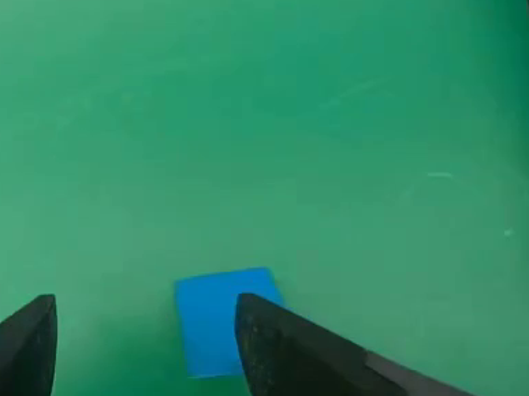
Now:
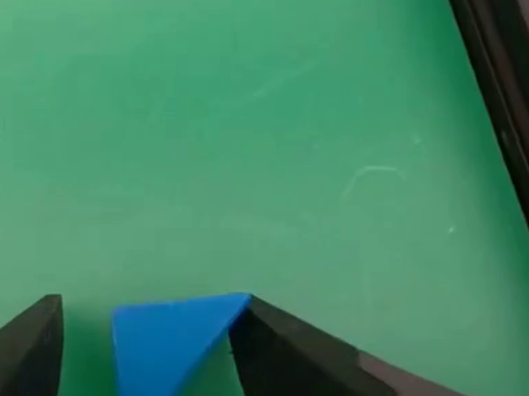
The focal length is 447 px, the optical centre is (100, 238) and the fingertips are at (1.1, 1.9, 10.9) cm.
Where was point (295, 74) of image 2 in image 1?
[372, 83]
